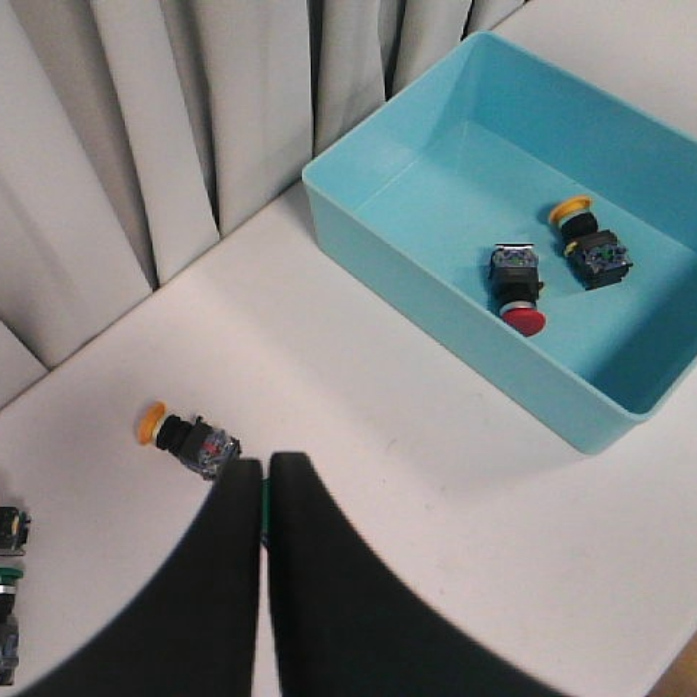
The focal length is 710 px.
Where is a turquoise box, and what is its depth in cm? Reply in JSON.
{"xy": [459, 167], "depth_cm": 69.6}
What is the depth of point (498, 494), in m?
0.542
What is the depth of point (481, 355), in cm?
56.1
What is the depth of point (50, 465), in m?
0.586
